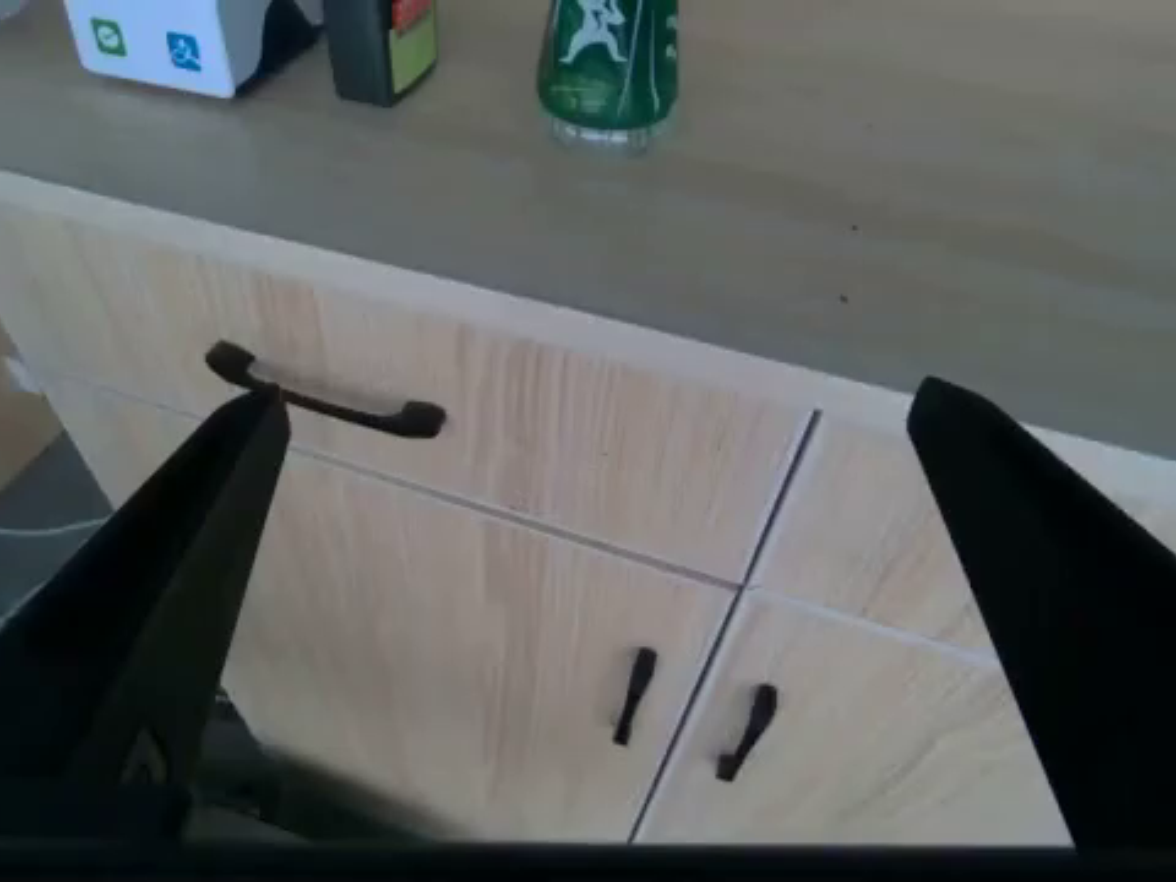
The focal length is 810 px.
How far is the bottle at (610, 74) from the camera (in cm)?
38.8
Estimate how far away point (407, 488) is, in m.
0.440
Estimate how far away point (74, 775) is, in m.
0.065
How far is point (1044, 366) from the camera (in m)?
0.317
